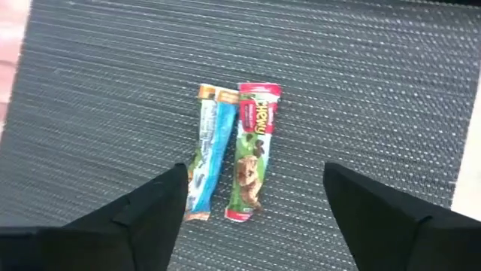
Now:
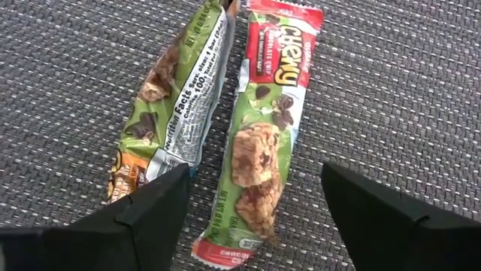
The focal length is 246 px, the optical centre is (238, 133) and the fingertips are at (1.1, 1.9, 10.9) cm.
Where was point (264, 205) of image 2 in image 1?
[251, 193]
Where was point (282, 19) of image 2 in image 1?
[257, 94]
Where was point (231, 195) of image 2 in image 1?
[237, 189]
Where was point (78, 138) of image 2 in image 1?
[164, 163]
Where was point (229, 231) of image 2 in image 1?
[238, 205]
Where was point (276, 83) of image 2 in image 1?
[255, 132]
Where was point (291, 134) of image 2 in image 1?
[263, 158]
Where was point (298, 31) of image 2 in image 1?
[265, 102]
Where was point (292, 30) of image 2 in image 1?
[261, 102]
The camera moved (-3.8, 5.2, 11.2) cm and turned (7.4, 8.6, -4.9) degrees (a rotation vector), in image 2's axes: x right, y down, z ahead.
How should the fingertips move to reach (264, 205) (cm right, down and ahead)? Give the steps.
Same point in image 1: (251, 193)
Lens distortion: small
Without the rotation = (251, 193) rotated by (-7.4, -8.6, 4.9) degrees = (207, 228)
Parallax in x = 207 - 264 = -57 px
Pixels from centre = 207 - 238 = -31 px
Depth = (focal length * move right - pixels from centre * move ahead) / parallax = (246 * (-3.8) - (-31) * 11.2) / (-57) = (-934.8 - (-347.2)) / (-57) = -587.6 / (-57) = 10.3 cm
Right of the camera = (x - centre x) * depth / focal length = (264 - 238) * 10.3 / 246 = 1.1 cm
Down from the camera = (y - centre y) * depth / focal length = (205 - 133) * 10.3 / 246 = 3.0 cm
Offset = (right, down, depth) - fingertips = (1.1, 3.0, 10.3) - (1.1, 1.9, 10.9) = (0.0, 1.1, -0.6) cm
Between the fingers? yes
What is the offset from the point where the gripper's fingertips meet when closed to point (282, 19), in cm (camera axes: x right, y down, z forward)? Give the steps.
Same point in image 1: (257, 94)
Lens distortion: small
Without the rotation = (257, 94) rotated by (-7.4, -8.6, 4.9) degrees = (222, 126)
Parallax in y = 126 - 19 = 107 px
Pixels from centre = 126 - 133 = -7 px
Depth = (focal length * move down - pixels from centre * move ahead) / parallax = (246 * 5.2 - (-7) * 11.2) / 107 = (1279.2 - (-78.4)) / 107 = 1357.6 / 107 = 12.7 cm
Right of the camera = (x - centre x) * depth / focal length = (282 - 238) * 12.7 / 246 = 2.3 cm
Down from the camera = (y - centre y) * depth / focal length = (19 - 133) * 12.7 / 246 = -5.9 cm
Offset = (right, down, depth) - fingertips = (2.3, -5.9, 12.7) - (1.1, 1.9, 10.9) = (1.2, -7.8, 1.8) cm
Between the fingers? no
